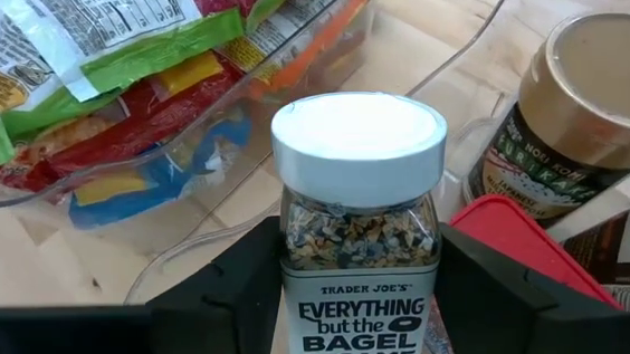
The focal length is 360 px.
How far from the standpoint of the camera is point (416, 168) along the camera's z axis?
7.8 centimetres

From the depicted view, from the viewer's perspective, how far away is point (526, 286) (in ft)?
0.213

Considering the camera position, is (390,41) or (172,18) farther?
(390,41)

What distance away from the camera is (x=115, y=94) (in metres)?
0.142

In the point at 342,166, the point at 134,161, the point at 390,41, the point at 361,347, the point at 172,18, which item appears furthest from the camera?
the point at 390,41

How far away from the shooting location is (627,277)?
0.145 meters

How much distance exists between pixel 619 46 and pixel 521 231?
0.080 meters

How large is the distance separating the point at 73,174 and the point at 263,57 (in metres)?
0.107

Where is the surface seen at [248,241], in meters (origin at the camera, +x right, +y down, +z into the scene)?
(-0.016, 0.015, 0.086)

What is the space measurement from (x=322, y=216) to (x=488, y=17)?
294 millimetres

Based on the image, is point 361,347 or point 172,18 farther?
point 172,18

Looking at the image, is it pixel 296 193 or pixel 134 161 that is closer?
pixel 296 193

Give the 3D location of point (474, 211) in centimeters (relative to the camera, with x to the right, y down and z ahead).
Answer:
(5.9, 1.3, 13.3)

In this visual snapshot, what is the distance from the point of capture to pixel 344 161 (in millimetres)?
76

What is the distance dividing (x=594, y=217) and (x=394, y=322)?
7.46 inches

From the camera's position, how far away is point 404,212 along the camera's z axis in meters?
0.084

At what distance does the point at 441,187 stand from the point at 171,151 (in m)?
0.162

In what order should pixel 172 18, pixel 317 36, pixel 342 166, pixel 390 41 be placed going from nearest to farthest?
pixel 342 166 < pixel 172 18 < pixel 317 36 < pixel 390 41

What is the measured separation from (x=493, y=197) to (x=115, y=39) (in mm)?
156

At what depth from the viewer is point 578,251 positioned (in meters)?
0.177

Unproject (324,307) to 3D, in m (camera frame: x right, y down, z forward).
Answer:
(0.002, 0.033, 0.092)

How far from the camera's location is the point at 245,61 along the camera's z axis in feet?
0.644

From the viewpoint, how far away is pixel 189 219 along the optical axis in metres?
0.236
